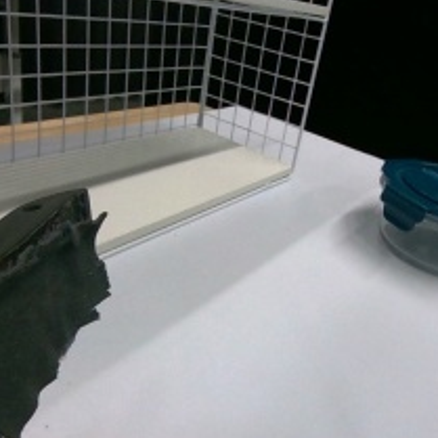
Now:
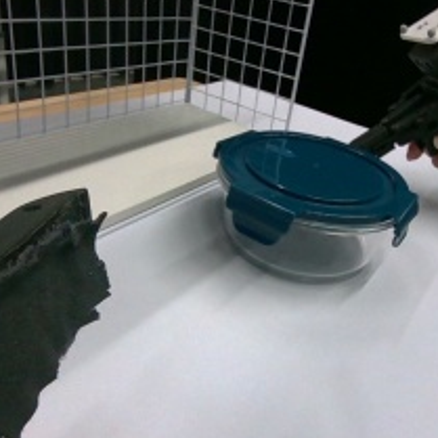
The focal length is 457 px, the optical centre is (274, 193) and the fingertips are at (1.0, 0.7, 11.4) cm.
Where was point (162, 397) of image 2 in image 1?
[170, 408]
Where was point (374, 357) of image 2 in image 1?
[376, 379]
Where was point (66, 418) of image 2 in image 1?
[74, 425]
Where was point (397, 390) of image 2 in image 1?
[398, 412]
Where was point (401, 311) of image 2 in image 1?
[404, 336]
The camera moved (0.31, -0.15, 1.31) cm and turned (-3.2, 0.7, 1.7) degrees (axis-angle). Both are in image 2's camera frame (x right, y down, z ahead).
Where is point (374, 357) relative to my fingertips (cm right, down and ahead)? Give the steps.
Same point in image 1: (376, 379)
Lens distortion: small, but the parallax is too slight for a reliable depth
Depth ≈ 27.9 cm
Right of the camera = (x − centre x) × depth / focal length = (374 − 274) × 27.9 / 457 = 6.1 cm
Down from the camera = (y − centre y) × depth / focal length = (357 − 193) × 27.9 / 457 = 10.0 cm
Offset = (right, down, depth) − fingertips = (6.1, 10.0, 27.9) − (1.0, 0.7, 11.4) = (5.1, 9.3, 16.5) cm
Between the fingers? no
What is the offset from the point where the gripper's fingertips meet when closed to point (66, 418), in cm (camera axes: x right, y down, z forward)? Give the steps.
Same point in image 1: (74, 425)
Lens distortion: small
Corrected for the turn = (74, 425) rotated by (3.2, -0.7, -1.7) degrees = (79, 401)
Shift in y = 401 − 418 = -17 px
Pixels from centre = 401 − 193 = 208 px
Depth = (focal length × move down − pixels from centre × move ahead) / shift = (457 × (-0.15) − 208 × 1.31) / (-17) = (-68.55 − 272.48) / (-17) = -341.03 / (-17) = 20.1 cm
Right of the camera ≈ -9.2 cm
Down from the camera ≈ 10.1 cm
Offset = (right, down, depth) − fingertips = (-9.2, 10.1, 20.1) − (1.0, 0.7, 11.4) = (-10.2, 9.4, 8.7) cm
Between the fingers? no
